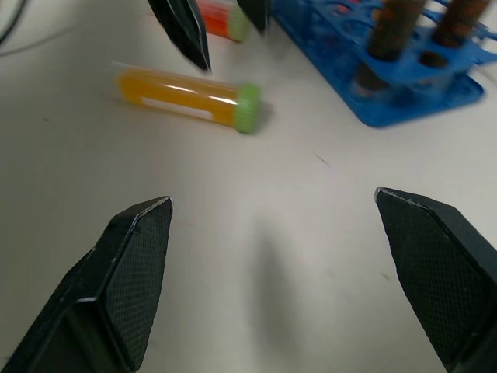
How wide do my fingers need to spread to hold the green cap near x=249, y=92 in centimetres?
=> About 1.6 centimeters
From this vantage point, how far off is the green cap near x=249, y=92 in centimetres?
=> About 21.2 centimeters
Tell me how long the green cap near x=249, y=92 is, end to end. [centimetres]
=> About 3.4 centimeters
